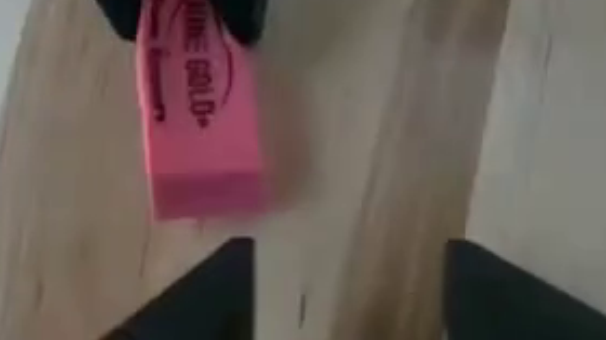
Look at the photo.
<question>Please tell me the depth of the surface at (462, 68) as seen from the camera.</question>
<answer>It's roughly 119 mm from the lens.</answer>
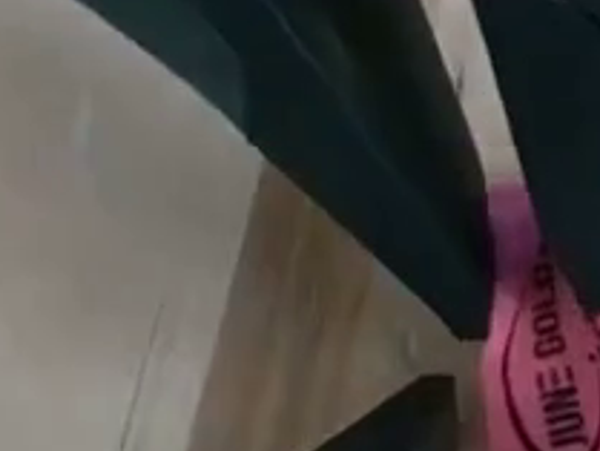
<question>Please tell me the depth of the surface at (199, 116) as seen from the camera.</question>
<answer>It's roughly 138 mm from the lens.</answer>
